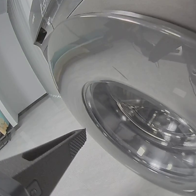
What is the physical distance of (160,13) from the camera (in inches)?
2.77

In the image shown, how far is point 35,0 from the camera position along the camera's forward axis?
222mm

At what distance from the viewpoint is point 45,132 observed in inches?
72.67

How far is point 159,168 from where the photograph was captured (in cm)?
31.8

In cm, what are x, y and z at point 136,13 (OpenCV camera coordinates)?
(2.8, -6.8, 8.4)

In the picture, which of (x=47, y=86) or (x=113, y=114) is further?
(x=47, y=86)

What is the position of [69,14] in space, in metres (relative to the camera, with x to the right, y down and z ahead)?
(-0.045, -0.107, 0.151)

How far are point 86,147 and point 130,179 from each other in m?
0.505

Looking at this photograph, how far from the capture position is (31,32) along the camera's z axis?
0.344 m

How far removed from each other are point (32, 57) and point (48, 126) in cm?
175.3

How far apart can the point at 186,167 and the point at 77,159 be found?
3.003 feet

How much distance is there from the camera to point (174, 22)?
0.067 metres

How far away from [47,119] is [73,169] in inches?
56.78

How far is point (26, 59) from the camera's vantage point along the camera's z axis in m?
3.616

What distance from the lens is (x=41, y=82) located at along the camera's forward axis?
12.367 ft

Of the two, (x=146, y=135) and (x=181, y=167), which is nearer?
(x=181, y=167)

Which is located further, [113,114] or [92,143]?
[92,143]
